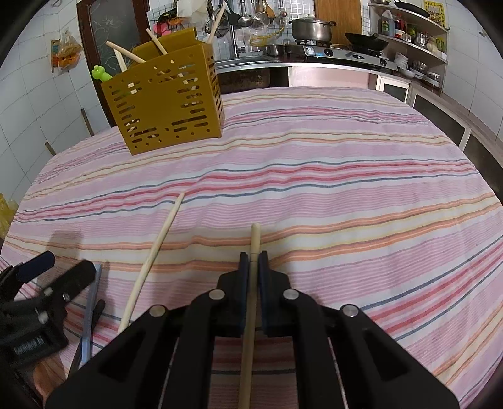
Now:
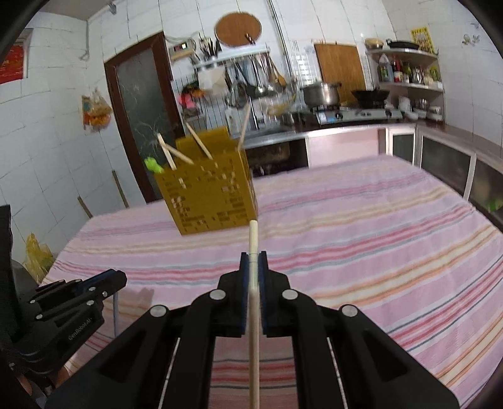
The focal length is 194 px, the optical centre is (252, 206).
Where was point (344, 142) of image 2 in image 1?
[331, 79]
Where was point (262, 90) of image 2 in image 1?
[246, 19]
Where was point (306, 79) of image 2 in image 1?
[298, 14]
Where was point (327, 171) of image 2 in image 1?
[312, 91]
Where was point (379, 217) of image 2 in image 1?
[376, 144]
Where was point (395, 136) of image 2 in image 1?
[386, 85]
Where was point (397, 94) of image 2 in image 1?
[395, 50]
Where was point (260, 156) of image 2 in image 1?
[236, 82]
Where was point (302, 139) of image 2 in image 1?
[285, 67]
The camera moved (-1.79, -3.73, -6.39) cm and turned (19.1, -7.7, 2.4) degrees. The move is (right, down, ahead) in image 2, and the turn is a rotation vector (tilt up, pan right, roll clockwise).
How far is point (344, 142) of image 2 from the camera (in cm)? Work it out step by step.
Same point in image 1: (331, 79)
Lens distortion: too large to triangulate
Estimated depth: about 104.6 cm
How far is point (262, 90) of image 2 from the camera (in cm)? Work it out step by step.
Same point in image 1: (246, 19)
Lens distortion: too large to triangulate
Estimated depth: about 122.2 cm
